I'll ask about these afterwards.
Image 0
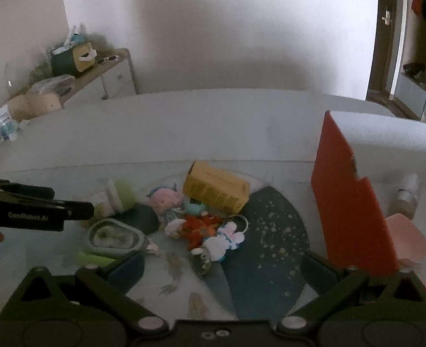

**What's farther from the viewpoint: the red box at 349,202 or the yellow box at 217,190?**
the yellow box

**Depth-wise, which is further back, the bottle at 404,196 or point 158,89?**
point 158,89

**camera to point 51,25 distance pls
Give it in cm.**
82.6cm

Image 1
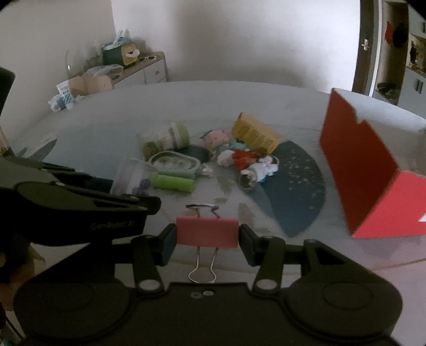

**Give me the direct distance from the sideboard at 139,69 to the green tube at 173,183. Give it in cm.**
87.3cm

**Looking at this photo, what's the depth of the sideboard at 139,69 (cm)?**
82.8cm

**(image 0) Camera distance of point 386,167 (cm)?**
26.4cm

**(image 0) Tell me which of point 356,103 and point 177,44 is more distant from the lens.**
point 177,44

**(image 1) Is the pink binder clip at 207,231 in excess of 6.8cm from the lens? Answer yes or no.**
yes

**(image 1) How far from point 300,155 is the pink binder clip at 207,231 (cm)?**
22.7cm

